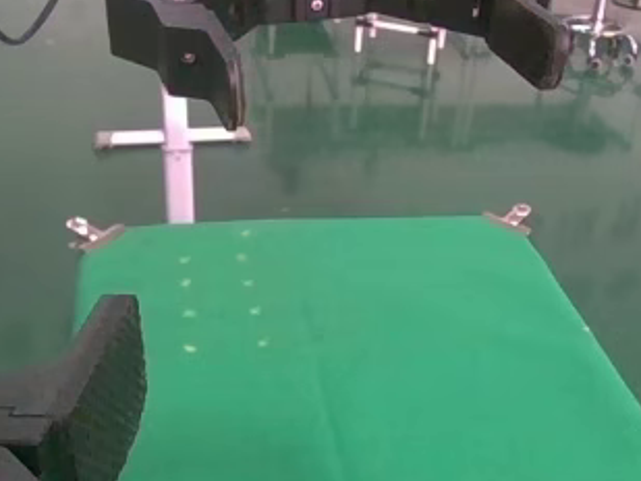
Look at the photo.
Report the depth value at the surface at (343, 401). Use cm. 93.1
Estimate the real-world distance between the surface at (305, 446) and the surface at (430, 401). Use cm. 14.0
Range to the surface at (430, 401)? Use cm. 92.3
Need depth of the surface at (326, 245) from the camera. Use cm. 119.3
